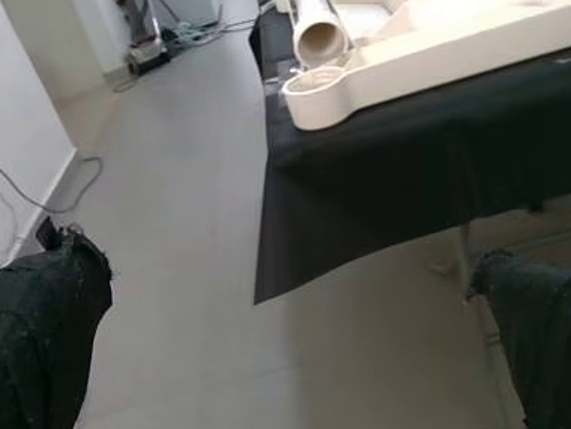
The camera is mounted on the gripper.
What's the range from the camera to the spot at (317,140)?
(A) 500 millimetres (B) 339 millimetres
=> (A)
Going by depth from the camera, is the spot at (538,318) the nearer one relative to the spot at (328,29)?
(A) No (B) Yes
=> (B)
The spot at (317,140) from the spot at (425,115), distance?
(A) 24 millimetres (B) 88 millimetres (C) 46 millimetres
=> (B)
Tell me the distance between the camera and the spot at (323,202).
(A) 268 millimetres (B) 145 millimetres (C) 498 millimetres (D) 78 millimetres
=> (C)
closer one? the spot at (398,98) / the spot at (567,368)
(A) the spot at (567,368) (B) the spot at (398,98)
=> (A)
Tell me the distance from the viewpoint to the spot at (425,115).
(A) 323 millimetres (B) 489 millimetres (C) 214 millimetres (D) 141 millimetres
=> (B)
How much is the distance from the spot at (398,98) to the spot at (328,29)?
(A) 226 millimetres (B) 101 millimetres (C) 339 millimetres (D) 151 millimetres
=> (B)
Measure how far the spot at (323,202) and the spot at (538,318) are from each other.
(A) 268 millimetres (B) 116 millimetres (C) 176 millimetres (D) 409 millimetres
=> (D)
